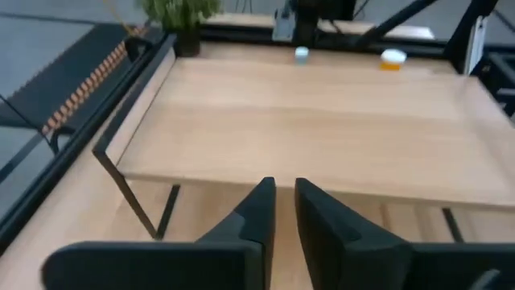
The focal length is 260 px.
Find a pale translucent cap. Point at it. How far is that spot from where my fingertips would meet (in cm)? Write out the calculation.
Where the fingertips would meet: at (283, 193), depth ≈ 11.0 cm
Pale translucent cap: at (392, 55), depth ≈ 53.4 cm
Forward = object depth − fingertip depth = 53.4 − 11.0 = 42.4 cm
Right of the fingertips ≈ 26.4 cm
Down from the fingertips ≈ -20.8 cm
Distance = √(forward² + right² + down²) = √(42.4² + 26.4² + (-20.8)²) = 54.1 cm
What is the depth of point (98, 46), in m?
2.364
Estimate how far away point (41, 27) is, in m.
2.622
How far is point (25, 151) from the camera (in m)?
1.545
